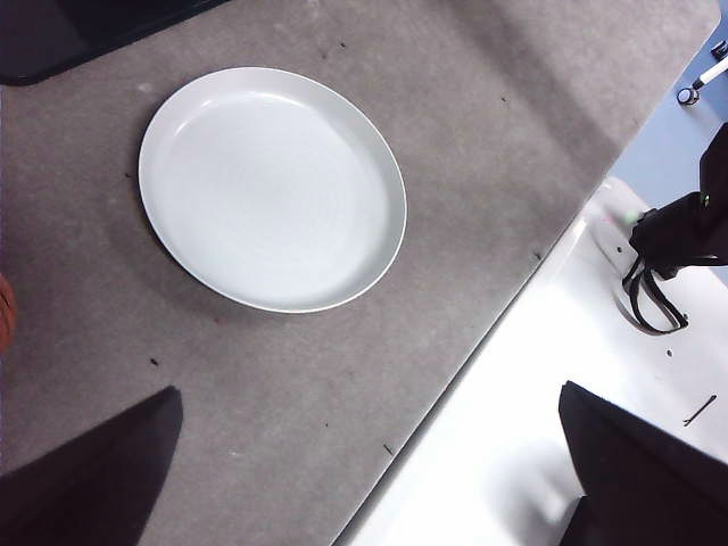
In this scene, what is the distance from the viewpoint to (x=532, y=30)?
568mm

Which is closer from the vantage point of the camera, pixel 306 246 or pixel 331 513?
pixel 331 513

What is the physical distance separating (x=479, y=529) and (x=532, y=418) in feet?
0.307

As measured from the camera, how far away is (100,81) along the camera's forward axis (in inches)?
13.77

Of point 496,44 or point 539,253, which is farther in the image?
point 496,44

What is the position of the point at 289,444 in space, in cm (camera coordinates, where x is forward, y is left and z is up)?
(32.4, 5.2, -10.7)

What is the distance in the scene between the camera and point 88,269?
30.9cm

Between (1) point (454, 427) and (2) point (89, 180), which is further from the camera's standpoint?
(1) point (454, 427)

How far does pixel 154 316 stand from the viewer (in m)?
0.316

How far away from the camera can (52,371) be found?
0.936ft

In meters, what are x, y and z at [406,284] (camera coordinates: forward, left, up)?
(0.396, -0.026, -0.009)

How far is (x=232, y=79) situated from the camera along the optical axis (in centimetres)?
37.4

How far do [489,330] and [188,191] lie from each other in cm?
25.1

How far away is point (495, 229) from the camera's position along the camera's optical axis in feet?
1.478

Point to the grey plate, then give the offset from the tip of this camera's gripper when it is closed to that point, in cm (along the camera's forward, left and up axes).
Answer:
(273, 188), offset (24.9, 7.2, 9.1)

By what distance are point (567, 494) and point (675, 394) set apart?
0.530ft

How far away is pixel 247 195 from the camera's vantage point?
36.2cm

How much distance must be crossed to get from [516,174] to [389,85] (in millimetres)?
143
